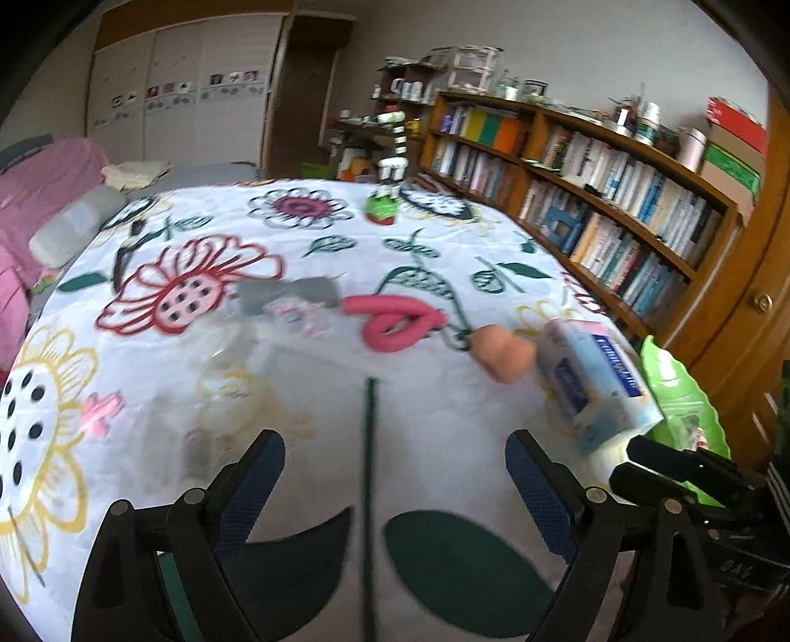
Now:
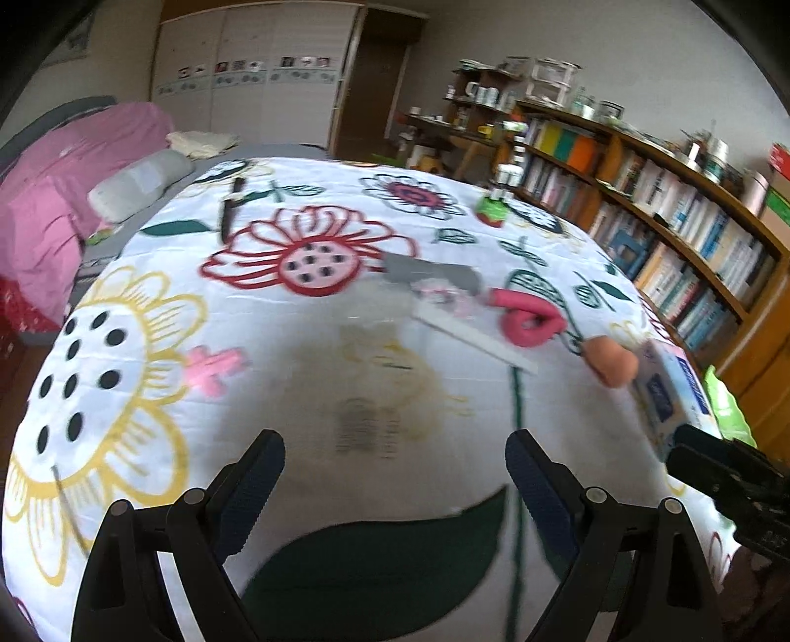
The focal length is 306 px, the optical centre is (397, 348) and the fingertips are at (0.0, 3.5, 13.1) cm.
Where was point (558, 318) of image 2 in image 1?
[432, 315]
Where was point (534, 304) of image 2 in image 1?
[397, 305]
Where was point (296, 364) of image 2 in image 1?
[158, 401]
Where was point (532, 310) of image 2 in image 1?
[397, 311]
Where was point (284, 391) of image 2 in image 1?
[147, 427]
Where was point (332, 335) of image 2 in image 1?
[186, 370]
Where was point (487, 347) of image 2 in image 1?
[339, 361]
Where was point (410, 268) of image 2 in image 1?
[260, 291]
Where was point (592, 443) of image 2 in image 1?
[472, 450]
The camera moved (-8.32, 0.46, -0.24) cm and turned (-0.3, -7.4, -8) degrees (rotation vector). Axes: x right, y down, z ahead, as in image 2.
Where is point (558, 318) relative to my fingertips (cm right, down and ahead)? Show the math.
Same point in image 1: (432, 315)
Lens distortion: too large to triangulate
Depth ≈ 24.7 cm
Right of the camera ≈ 14.5 cm
Down from the camera ≈ -2.7 cm
From the fingertips = (right, down, depth) − fingertips = (14.5, -2.7, 24.7) − (0.0, 3.5, 13.1) = (14.5, -6.2, 11.6) cm
Between the fingers? no
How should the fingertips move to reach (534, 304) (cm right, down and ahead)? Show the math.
Same point in image 1: (397, 305)
Lens distortion: too large to triangulate
Depth ≈ 24.6 cm
Right of the camera ≈ 12.0 cm
Down from the camera ≈ -3.8 cm
From the fingertips = (right, down, depth) − fingertips = (12.0, -3.8, 24.6) − (0.0, 3.5, 13.1) = (12.0, -7.3, 11.5) cm
Between the fingers? no
